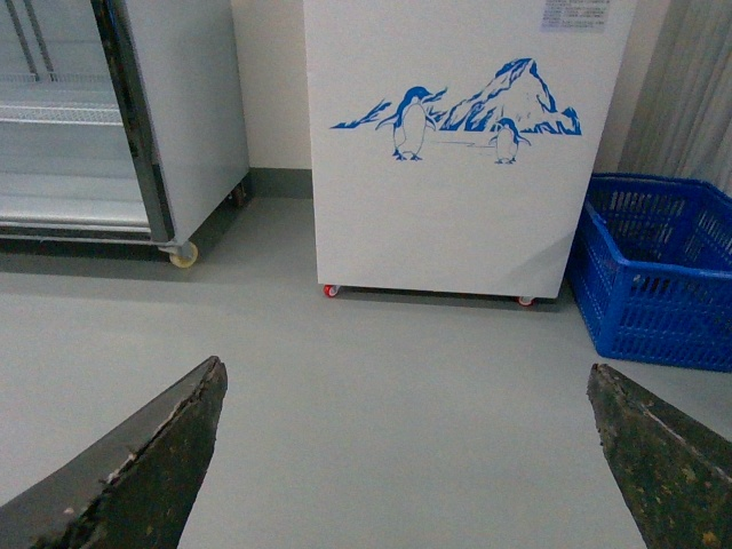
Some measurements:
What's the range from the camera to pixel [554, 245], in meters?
Its depth is about 0.862m.
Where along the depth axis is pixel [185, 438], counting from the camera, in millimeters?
Roughly 81mm.
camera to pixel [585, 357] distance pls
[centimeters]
Roughly 84.4cm from the viewpoint.
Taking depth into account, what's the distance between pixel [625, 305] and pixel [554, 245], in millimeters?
Looks like 166mm.
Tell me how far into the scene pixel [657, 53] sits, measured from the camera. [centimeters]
That's 110.1cm.
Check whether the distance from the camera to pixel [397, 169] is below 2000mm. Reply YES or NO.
YES
